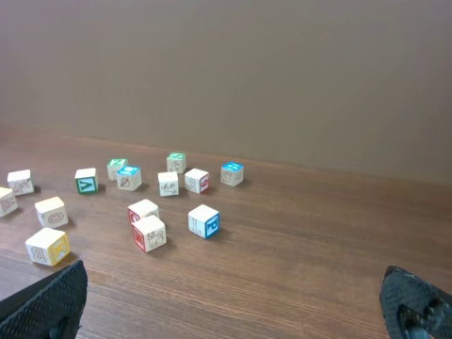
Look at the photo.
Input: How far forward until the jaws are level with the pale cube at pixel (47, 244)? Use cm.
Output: Around 19.9 cm to go.
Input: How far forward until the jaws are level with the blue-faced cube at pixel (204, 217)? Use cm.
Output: Around 26.3 cm to go.
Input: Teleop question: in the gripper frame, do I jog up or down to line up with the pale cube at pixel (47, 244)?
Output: In the end effector's frame, the vertical direction toward the pale cube at pixel (47, 244) is down.
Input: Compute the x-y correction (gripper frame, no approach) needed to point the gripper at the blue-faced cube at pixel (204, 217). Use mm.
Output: Move the gripper 40 mm to the left and 151 mm down.
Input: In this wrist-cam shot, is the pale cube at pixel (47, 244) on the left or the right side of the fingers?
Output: Left!
